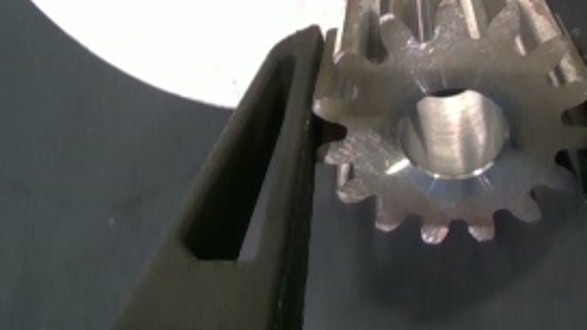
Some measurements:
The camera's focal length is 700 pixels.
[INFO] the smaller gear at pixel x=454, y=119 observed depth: 11.0 cm.
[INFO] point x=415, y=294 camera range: 21.0 cm.
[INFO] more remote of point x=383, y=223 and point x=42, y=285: Point x=42, y=285.
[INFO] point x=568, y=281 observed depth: 20.3 cm.
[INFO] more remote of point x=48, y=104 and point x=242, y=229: Point x=48, y=104.
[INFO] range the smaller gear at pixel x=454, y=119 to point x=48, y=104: 11.5 cm.
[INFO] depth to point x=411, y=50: 9.6 cm.
